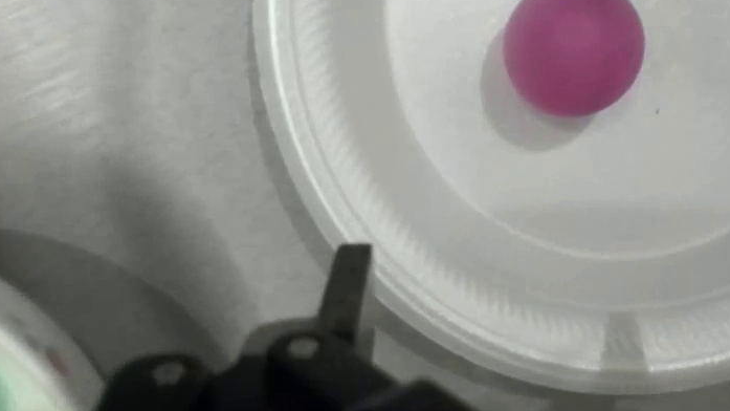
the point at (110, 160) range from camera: 24 centimeters.
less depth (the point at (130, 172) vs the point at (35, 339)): The point at (35, 339).
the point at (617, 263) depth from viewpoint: 24 centimeters.
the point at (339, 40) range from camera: 22 centimeters.
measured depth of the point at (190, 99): 23 centimeters.
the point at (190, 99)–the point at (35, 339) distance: 8 centimeters.
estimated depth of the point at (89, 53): 23 centimeters.
